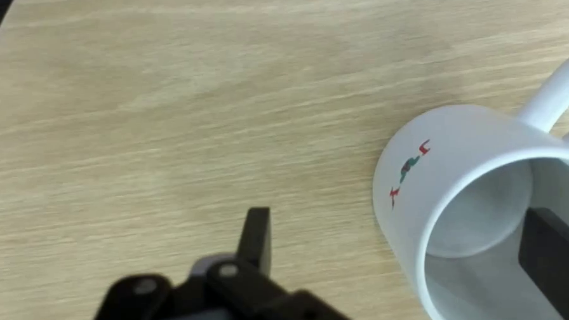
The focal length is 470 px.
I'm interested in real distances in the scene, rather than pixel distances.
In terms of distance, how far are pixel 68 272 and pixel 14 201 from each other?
0.180 ft

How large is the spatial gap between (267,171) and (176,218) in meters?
0.07

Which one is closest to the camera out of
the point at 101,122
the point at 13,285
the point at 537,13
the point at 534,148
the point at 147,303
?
the point at 147,303

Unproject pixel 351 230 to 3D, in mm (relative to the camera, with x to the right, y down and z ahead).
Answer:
(42, 44, 287)

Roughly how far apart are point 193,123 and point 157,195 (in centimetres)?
5.1

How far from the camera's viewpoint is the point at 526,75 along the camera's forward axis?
261 mm

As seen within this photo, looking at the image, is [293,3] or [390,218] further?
[293,3]

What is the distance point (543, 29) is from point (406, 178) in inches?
4.95

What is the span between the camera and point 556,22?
254 mm

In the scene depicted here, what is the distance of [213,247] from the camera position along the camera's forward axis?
0.29m

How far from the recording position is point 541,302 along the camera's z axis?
0.716 feet

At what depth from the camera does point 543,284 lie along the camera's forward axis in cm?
14.1

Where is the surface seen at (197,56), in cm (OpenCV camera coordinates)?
(-4.9, -5.9, 27.0)

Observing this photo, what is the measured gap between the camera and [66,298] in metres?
0.31

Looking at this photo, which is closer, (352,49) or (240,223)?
(352,49)

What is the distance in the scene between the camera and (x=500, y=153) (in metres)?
0.17

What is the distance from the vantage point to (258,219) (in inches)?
5.67
